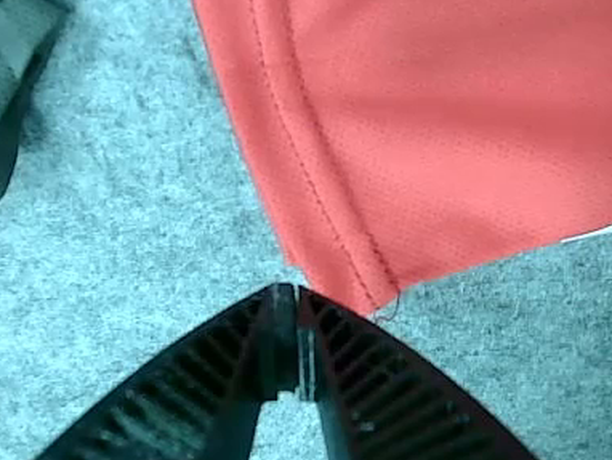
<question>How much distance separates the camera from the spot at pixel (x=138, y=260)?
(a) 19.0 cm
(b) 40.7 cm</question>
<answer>(a) 19.0 cm</answer>
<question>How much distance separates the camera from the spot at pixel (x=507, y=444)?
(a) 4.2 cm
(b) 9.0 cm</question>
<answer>(b) 9.0 cm</answer>
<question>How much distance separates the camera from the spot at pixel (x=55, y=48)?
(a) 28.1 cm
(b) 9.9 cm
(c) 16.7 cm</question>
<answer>(c) 16.7 cm</answer>
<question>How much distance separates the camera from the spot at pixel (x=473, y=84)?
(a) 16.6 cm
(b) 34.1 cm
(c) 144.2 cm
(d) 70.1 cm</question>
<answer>(a) 16.6 cm</answer>
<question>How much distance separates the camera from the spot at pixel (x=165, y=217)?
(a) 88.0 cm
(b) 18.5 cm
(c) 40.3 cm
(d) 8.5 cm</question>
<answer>(b) 18.5 cm</answer>
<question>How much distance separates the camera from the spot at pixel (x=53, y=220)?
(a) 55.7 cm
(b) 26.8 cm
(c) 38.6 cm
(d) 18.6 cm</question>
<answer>(d) 18.6 cm</answer>
